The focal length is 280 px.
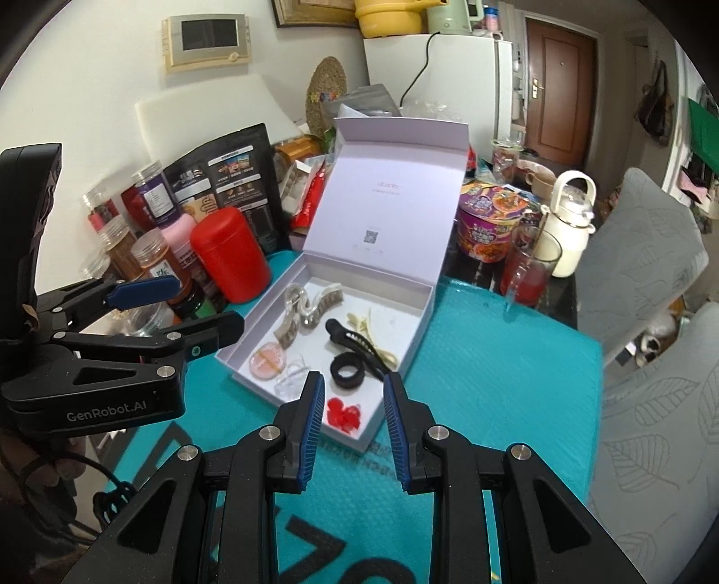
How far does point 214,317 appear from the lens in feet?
0.424

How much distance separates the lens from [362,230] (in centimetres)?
40.8

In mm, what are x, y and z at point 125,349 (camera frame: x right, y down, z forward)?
(-92, 17, 83)

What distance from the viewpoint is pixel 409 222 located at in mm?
381

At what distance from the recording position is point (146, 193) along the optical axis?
13.44 inches

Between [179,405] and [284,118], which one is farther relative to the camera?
[284,118]

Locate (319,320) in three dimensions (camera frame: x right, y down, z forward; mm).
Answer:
(-53, 21, 423)

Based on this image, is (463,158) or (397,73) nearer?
(463,158)

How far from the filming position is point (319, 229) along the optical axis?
1.446 feet

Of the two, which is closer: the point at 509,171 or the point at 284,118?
the point at 284,118

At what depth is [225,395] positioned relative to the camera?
0.361m

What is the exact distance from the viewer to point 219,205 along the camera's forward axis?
445mm

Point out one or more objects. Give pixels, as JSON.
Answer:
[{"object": "black ring", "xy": [346, 371]}]

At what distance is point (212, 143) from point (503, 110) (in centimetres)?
85.7

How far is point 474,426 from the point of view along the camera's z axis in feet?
0.937

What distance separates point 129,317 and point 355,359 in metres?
0.379

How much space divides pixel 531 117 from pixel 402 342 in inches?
150.19

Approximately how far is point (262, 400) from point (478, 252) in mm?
431
